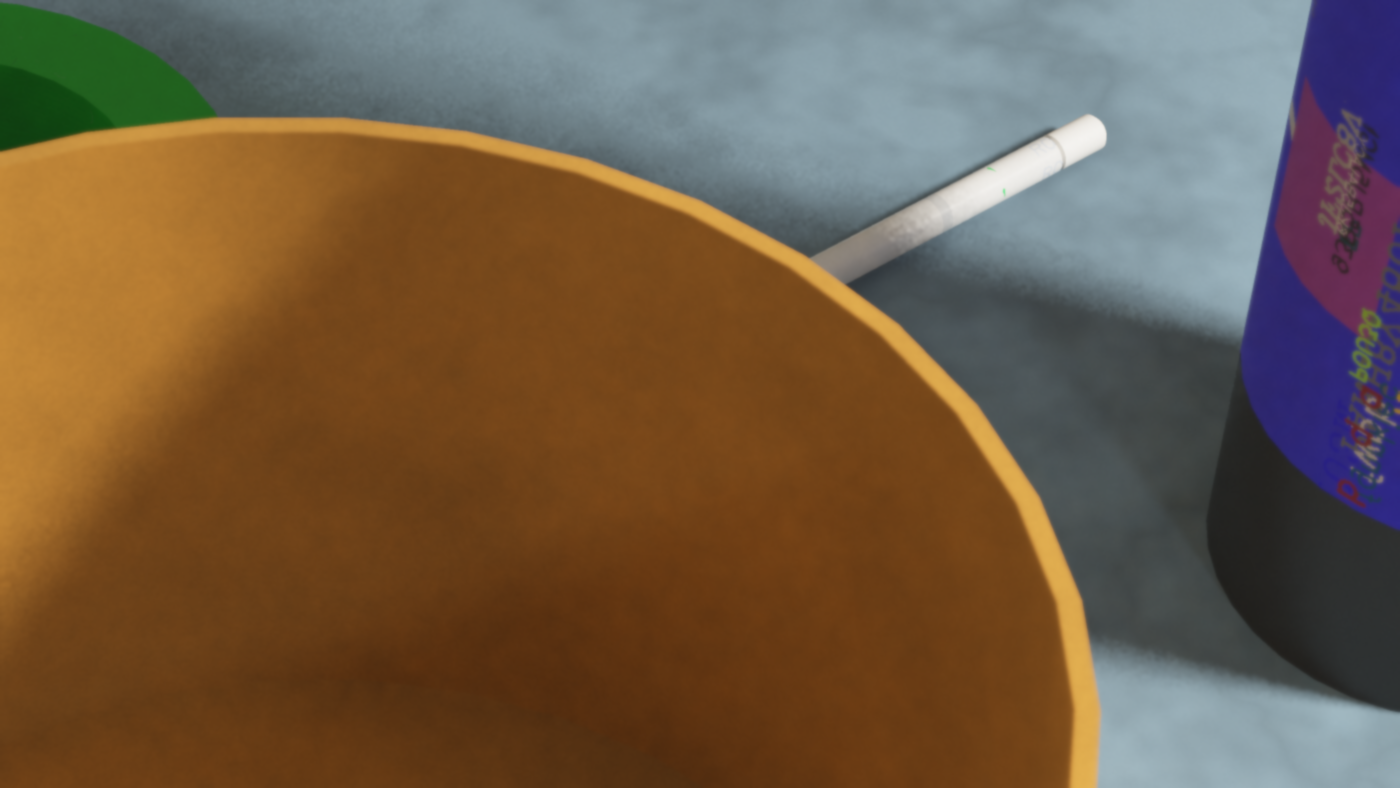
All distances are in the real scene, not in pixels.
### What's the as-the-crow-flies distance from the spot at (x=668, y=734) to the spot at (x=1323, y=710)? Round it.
11 cm

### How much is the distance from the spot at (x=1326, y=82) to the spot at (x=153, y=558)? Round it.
19 cm

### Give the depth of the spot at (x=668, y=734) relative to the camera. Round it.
53 cm

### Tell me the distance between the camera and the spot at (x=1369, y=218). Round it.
49 cm

